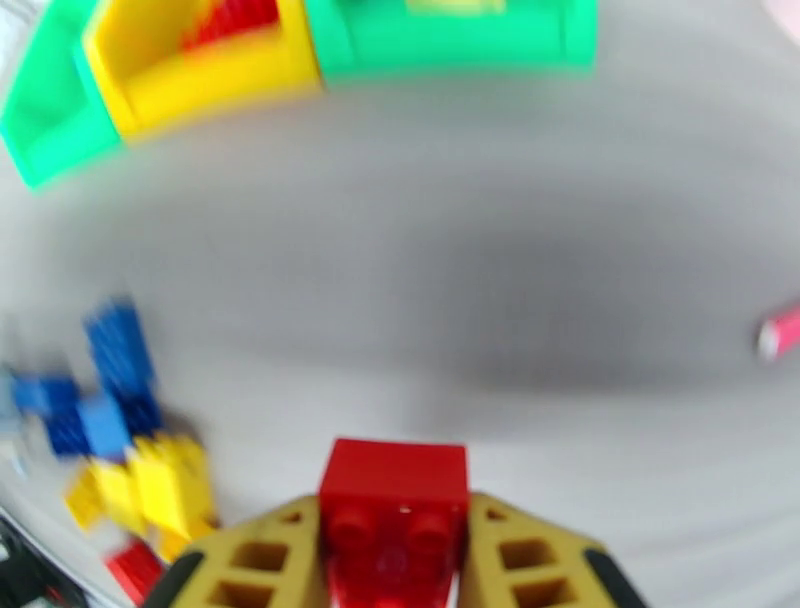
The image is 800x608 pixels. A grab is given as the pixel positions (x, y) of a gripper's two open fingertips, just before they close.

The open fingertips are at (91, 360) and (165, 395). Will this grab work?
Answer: Yes

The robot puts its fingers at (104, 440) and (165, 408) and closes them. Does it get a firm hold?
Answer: Yes

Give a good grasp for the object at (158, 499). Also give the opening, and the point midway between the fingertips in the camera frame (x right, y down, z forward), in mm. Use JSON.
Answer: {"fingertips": [[87, 392], [169, 375]], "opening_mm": 82, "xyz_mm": [-158, 44, 198]}

